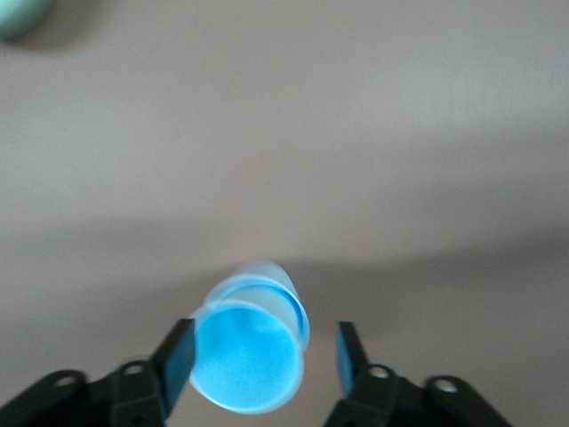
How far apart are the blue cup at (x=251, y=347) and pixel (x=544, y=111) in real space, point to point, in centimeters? 32.3 cm
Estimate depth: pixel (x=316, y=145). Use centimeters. 31.3 cm
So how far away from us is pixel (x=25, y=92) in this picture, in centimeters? 30.8 cm
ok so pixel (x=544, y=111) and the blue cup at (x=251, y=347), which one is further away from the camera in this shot Pixel (x=544, y=111)
